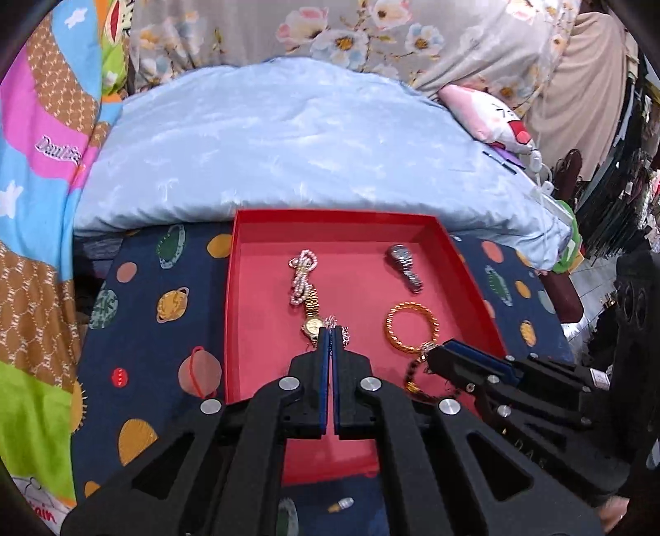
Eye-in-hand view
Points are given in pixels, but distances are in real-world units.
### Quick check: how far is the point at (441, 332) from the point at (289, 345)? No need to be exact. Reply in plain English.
Around 160 millimeters.

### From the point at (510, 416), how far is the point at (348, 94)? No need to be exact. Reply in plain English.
I'd say 831 millimeters.

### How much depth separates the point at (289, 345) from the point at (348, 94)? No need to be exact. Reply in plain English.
Something like 435 millimeters.

